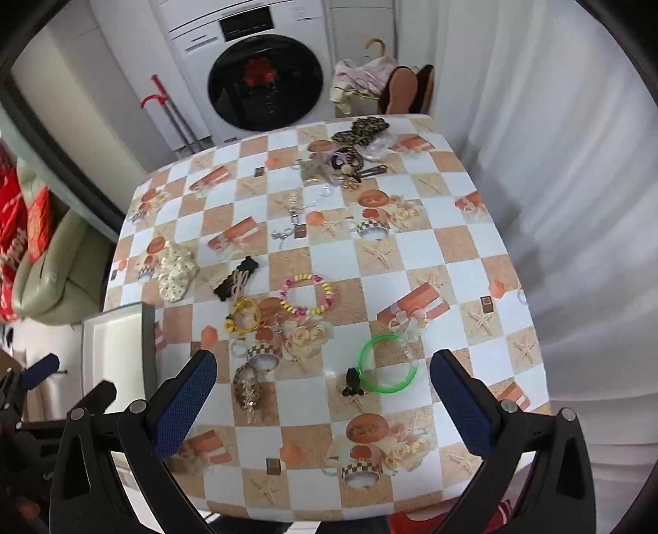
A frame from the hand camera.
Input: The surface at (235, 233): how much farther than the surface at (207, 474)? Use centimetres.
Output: 15.2 cm
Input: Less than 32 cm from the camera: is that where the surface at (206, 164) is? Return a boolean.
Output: false
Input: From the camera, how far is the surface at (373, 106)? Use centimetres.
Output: 98.9 cm
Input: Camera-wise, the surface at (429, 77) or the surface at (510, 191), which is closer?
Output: the surface at (510, 191)
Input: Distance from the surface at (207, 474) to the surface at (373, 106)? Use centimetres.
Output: 139.9 cm
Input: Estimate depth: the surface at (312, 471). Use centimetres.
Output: 25.7 cm
